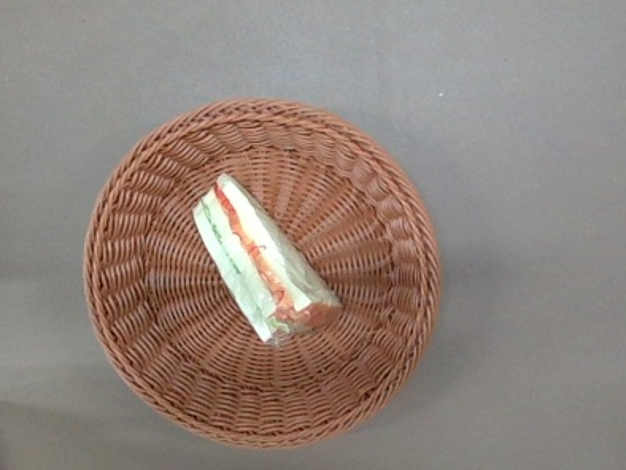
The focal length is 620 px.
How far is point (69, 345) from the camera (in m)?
0.57
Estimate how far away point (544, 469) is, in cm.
60.9
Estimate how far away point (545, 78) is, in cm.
52.2
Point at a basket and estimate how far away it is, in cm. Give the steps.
Position in the image: (177, 337)
Endpoints: (85, 273), (439, 273)
Span in pixels = 439 − 85 = 354 px
Physical span ≈ 28.7 cm
Depth = focal length × physical span / span in pixels = 620 × 28.7 / 354 = 50.3 cm
